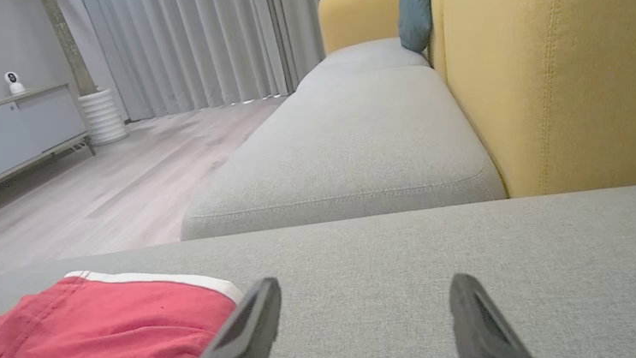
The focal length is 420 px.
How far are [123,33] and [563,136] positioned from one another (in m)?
4.182

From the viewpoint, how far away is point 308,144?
0.853m

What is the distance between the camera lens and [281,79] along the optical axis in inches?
154.08

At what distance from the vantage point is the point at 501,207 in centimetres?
45.0

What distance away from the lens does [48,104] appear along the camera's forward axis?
291.2 cm

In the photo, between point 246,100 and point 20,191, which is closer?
point 20,191

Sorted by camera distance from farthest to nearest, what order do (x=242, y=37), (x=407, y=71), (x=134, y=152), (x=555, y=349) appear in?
1. (x=242, y=37)
2. (x=134, y=152)
3. (x=407, y=71)
4. (x=555, y=349)

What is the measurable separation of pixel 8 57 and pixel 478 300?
3775 mm

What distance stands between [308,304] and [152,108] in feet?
13.934

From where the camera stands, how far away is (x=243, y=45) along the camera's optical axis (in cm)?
390.3

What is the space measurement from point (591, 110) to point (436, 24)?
1279 mm

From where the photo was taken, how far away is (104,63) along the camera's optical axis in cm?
410.2

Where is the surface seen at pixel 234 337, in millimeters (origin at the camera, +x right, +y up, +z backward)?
(-17, -32, -84)

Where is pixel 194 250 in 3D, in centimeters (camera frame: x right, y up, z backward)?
(-14.9, -8.7, -51.7)

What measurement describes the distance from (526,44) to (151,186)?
6.463 feet

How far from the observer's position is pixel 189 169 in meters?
2.320

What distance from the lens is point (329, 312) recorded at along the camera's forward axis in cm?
32.3

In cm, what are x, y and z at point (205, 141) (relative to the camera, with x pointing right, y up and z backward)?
(-71.5, 22.5, -287.3)

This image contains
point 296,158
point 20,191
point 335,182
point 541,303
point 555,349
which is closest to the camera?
point 555,349

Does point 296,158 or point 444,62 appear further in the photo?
point 444,62

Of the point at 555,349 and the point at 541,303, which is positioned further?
the point at 541,303

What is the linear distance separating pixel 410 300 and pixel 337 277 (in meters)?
0.078

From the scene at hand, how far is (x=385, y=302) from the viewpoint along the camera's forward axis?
0.319 meters
